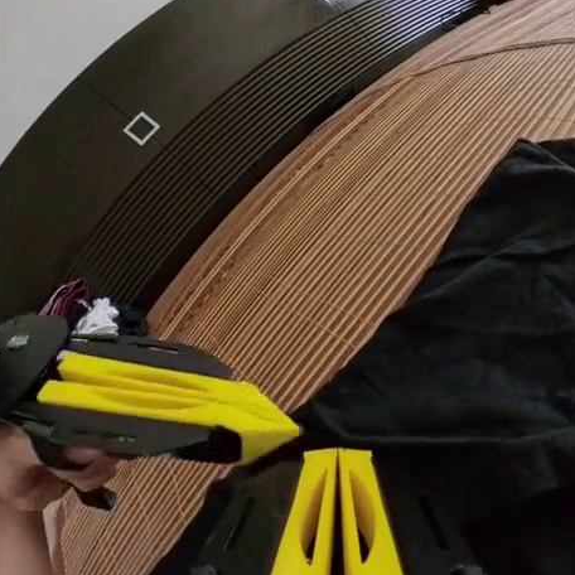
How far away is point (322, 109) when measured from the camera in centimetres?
165.0

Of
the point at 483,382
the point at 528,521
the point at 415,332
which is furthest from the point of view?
the point at 415,332

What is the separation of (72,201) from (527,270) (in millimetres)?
1612

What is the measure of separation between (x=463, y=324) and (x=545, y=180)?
19.1 cm

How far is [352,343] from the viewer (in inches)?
14.23

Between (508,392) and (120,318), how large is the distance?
1087 mm

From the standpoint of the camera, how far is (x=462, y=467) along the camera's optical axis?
0.598ft

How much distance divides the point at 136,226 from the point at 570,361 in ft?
5.171

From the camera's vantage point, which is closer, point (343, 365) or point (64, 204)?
point (343, 365)

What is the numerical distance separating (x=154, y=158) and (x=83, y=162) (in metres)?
0.296

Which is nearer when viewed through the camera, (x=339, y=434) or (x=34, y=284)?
(x=339, y=434)

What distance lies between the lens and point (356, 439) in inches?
9.91

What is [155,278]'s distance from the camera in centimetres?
154.4

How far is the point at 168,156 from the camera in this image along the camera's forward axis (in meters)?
1.490

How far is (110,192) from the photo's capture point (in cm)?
143.6

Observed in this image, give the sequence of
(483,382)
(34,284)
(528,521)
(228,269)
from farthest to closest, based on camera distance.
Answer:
(34,284) → (228,269) → (483,382) → (528,521)

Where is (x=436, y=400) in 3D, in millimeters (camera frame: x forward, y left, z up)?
(231, -108, -76)

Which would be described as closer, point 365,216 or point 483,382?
point 483,382

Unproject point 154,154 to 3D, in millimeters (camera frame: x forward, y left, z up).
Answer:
(1468, 553, 586)

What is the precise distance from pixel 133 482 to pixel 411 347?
514mm

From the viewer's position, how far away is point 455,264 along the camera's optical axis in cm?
31.6

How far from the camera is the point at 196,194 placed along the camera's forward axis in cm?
155.1

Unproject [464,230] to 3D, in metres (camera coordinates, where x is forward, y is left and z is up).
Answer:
(0.334, -0.171, 0.066)
